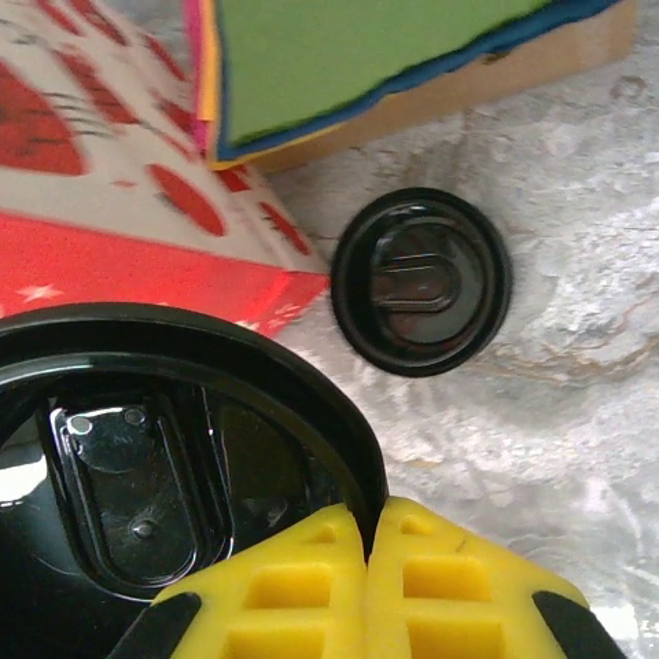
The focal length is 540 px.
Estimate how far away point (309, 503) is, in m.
0.099
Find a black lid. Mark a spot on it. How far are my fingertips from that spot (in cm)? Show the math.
Where the fingertips would meet: at (366, 533), depth ≈ 9.3 cm
Black lid: at (420, 271), depth ≈ 26.6 cm
Forward = object depth - fingertip depth = 26.6 - 9.3 = 17.3 cm
Right of the fingertips ≈ 2.9 cm
Down from the fingertips ≈ -6.5 cm
Distance = sqrt(forward^2 + right^2 + down^2) = sqrt(17.3^2 + 2.9^2 + (-6.5)^2) = 18.7 cm
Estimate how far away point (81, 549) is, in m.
0.095
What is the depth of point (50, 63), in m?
0.191
